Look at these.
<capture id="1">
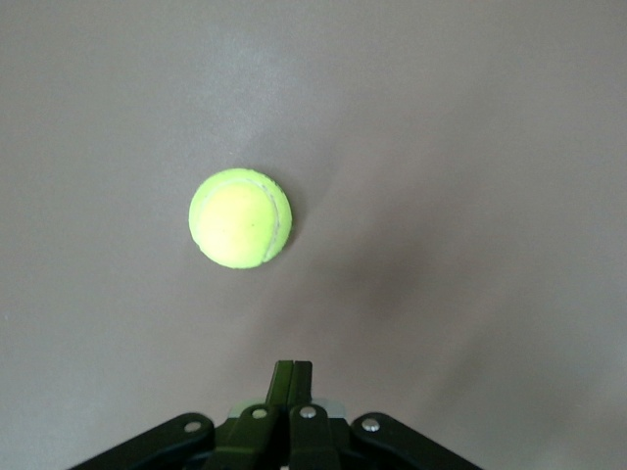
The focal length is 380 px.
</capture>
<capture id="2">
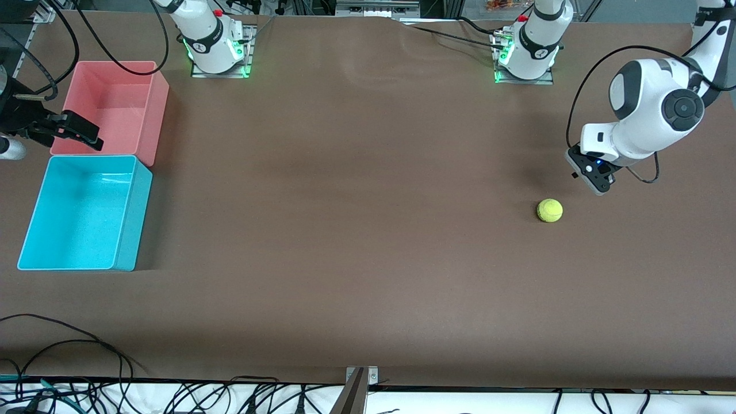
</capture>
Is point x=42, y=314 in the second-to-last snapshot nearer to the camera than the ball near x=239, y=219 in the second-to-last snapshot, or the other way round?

the ball near x=239, y=219 in the second-to-last snapshot

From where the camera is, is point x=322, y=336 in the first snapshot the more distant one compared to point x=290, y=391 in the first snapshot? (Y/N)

Y

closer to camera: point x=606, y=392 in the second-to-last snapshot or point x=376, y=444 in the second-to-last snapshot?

point x=376, y=444 in the second-to-last snapshot

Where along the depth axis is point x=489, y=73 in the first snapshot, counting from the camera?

about 27.1 centimeters

